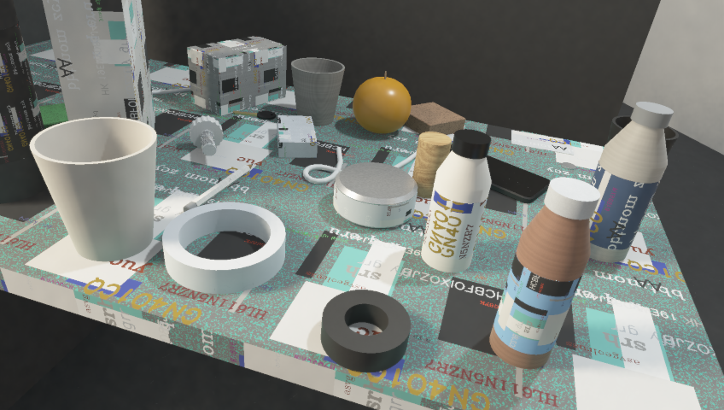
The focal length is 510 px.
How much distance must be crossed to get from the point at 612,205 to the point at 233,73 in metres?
0.50

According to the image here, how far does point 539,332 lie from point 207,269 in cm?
24.6

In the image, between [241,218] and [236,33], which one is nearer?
[241,218]

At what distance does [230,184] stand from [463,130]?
0.849 ft

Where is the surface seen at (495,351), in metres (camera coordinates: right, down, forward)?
(0.099, 0.108, 0.375)

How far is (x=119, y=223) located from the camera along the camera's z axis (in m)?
0.40

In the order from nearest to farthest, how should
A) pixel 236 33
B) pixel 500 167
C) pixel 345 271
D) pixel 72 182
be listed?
pixel 72 182 → pixel 345 271 → pixel 500 167 → pixel 236 33

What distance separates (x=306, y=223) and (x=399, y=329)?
0.17m

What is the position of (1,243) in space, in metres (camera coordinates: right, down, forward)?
(-0.305, 0.032, 0.430)

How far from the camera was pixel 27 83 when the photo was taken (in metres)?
0.46

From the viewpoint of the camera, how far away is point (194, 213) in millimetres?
453

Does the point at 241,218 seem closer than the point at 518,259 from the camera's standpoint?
No

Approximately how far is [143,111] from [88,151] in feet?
0.34

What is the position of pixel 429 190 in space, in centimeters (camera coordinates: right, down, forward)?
(7.4, -1.6, 55.8)

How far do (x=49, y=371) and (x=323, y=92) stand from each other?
3.103 feet

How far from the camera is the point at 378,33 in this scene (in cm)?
97.2

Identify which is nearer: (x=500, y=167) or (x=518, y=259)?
(x=518, y=259)

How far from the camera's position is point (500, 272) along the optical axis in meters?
0.46

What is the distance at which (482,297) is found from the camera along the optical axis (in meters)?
0.43

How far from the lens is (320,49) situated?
3.345 feet

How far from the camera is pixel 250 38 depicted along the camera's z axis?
772 millimetres

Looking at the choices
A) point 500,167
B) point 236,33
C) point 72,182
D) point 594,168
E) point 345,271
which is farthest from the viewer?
point 236,33

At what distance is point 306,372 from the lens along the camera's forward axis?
14.18 inches
